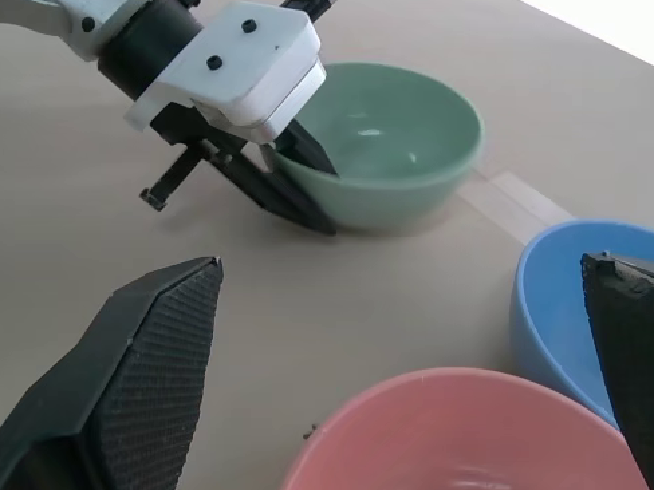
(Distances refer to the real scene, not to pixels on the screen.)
What's the distance between the spot at (x=363, y=110) and the spot at (x=204, y=114)?
15.7 centimeters.
What's the distance between the spot at (x=629, y=299) and the spot at (x=207, y=38)?
19.0 centimeters.
What's the distance between the spot at (x=178, y=350) and the spot at (x=554, y=392)?
14.9 centimeters.
Give me the difference in range between the spot at (x=207, y=38) and the spot at (x=554, y=392), the first being farther.
3.1 centimeters.
The spot at (x=610, y=247) or the spot at (x=363, y=110): which one is farther away from the camera?
The spot at (x=363, y=110).
